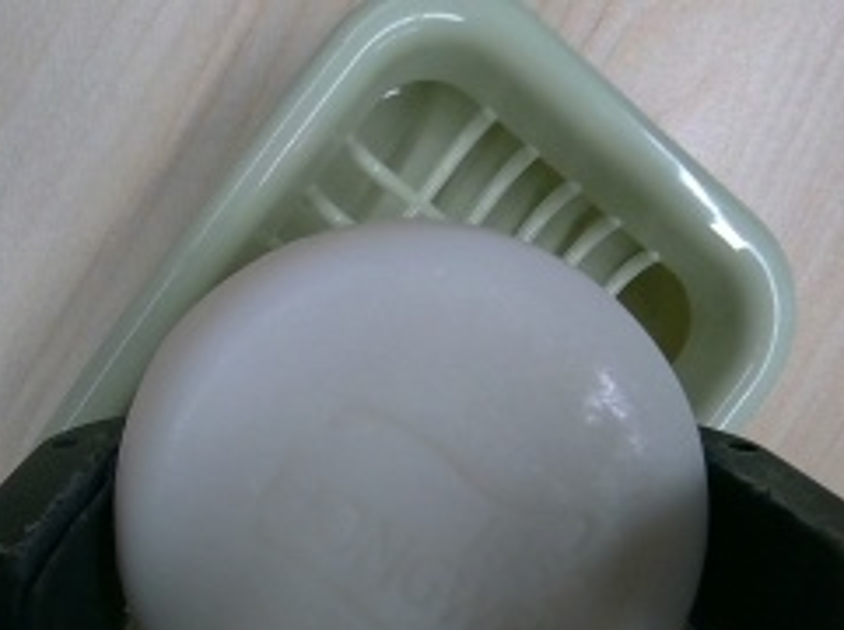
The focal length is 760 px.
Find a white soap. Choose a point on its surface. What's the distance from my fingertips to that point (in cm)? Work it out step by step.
Where the fingertips would meet: at (394, 463), depth ≈ 11.2 cm
White soap: at (411, 502), depth ≈ 7.5 cm
Ahead = object depth - fingertip depth = 7.5 - 11.2 = -3.7 cm
Right of the fingertips ≈ -0.2 cm
Down from the fingertips ≈ 0.2 cm
Total distance = √(ahead² + right² + down²) = √((-3.7)² + (-0.2)² + 0.2²) = 3.7 cm
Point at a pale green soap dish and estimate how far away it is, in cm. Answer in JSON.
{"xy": [446, 120], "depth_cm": 12.9}
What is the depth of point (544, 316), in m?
0.07
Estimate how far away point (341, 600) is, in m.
0.08
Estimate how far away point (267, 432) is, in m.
0.07
